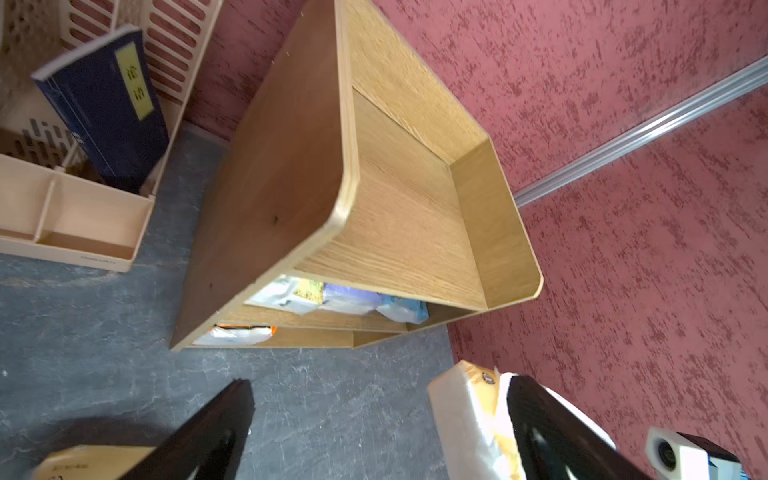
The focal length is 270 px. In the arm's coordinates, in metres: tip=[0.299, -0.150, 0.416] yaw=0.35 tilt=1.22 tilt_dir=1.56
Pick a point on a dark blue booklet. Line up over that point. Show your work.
Dark blue booklet: at (94, 84)
Spot straight below the gripper: (153, 423)
Gap right in the image: about -0.196 m
Gap up in the image: about 0.291 m
Image right, in the arm's axes = (cos(yaw), sin(yaw)) = (cos(0.35), sin(0.35)) = (0.939, 0.343)
Image up, in the arm's axes = (-sin(yaw), cos(yaw)) = (-0.343, 0.939)
Move = gap right * image right + gap up * image up = -0.196 * (0.939, 0.343) + 0.291 * (-0.343, 0.939) = (-0.284, 0.206) m
Target = tip + move = (0.299, -0.150) + (-0.284, 0.206) = (0.015, 0.056) m
Length of the move = sqrt((-0.284)^2 + 0.206^2) = 0.351 m
Already lined up (within 0.02 m)? 0.351 >= 0.02, so no
